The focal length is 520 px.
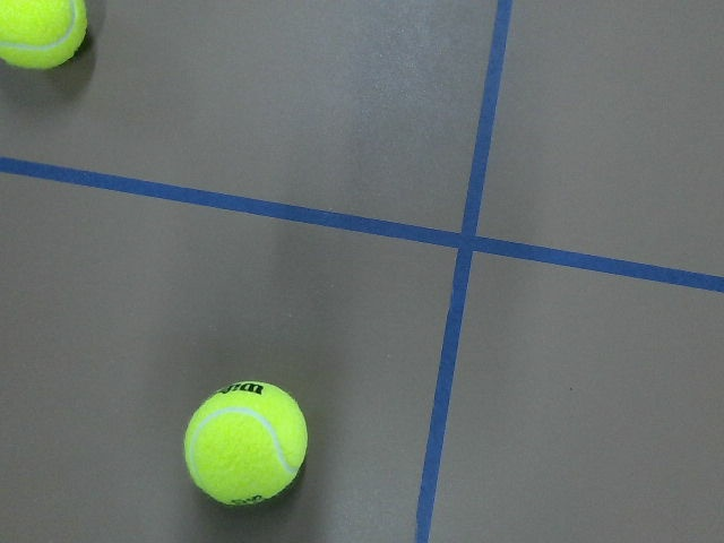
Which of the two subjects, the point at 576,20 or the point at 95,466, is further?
the point at 576,20

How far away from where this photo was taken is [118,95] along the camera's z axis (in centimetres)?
35.8

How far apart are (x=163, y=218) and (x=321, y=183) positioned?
0.11 meters

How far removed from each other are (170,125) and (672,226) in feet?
1.14

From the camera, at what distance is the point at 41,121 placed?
0.36 m

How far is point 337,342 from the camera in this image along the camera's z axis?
1.132 feet

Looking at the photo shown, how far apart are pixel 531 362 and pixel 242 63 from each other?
281 mm

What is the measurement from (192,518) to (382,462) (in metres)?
0.13

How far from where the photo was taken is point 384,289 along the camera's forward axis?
1.141 feet

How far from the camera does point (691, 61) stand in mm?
360

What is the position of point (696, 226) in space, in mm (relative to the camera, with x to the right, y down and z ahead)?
(225, -29, 351)

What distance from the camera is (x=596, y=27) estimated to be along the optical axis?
0.36 meters

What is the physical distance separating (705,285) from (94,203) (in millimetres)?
414

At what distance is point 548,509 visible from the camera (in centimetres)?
33.6

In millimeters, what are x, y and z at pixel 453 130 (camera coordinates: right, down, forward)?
(62, -95, 356)

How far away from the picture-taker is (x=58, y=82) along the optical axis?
1.176 feet

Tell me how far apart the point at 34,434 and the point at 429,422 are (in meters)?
0.26

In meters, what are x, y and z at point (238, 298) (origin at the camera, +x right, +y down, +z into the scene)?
(-0.083, 0.019, 0.348)

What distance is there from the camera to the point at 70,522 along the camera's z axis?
0.34m
